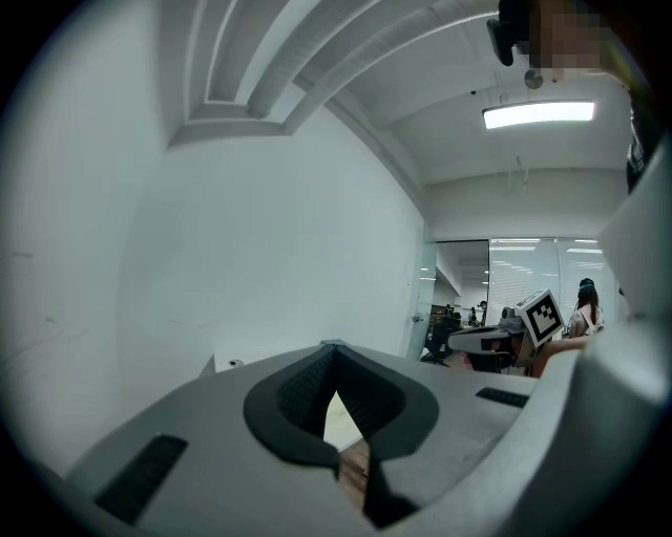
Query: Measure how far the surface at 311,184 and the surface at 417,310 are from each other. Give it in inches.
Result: About 80.8 in.
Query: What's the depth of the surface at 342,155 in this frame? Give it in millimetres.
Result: About 1106 mm.
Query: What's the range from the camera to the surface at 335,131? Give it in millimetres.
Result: About 1043 mm.
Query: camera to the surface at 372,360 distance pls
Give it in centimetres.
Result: About 8.9 cm.
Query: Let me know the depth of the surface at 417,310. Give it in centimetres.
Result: About 204.8 cm.
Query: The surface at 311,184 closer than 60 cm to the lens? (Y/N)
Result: N.
